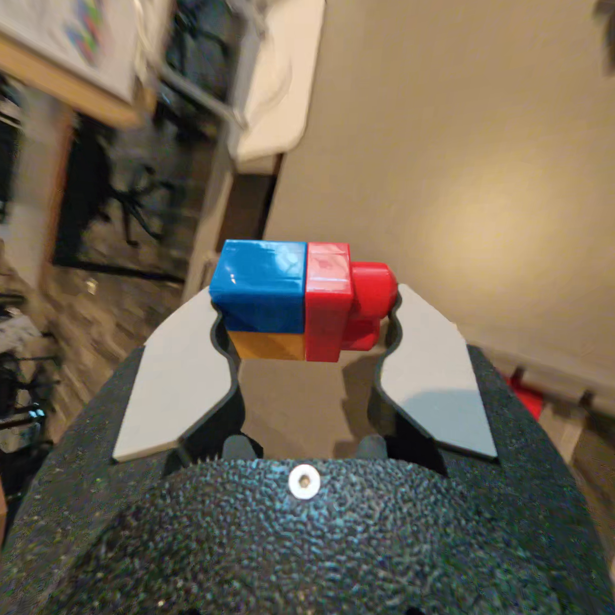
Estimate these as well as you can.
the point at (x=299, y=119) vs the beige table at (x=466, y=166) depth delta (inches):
4.5
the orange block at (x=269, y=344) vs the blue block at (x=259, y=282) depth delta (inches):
1.1
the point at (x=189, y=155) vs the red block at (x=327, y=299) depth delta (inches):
70.3
